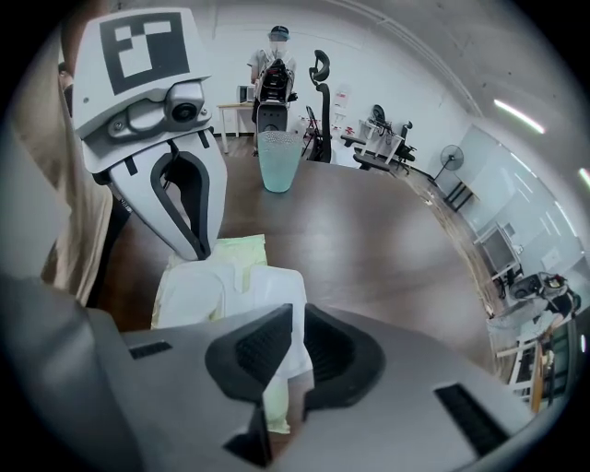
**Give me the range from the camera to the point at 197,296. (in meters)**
0.092 meters

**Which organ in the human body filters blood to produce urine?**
The kidney

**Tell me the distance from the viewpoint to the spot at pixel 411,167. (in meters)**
3.259 meters

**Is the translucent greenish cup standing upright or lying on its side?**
Standing upright

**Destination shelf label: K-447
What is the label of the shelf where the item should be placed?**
The destination shelf label is K-447.

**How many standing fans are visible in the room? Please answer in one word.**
One

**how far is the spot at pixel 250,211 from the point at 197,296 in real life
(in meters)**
0.162 meters

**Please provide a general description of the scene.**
The photo shows a dark brown table in a bright indoor room, viewed through a wide-angle lens, with gripper jaws in the foreground and another gripper bearing a black and white marker at the left. A translucent greenish object and some white and pale yellow items rest on the table. Office chairs, desks and a standing fan are visible in the background.

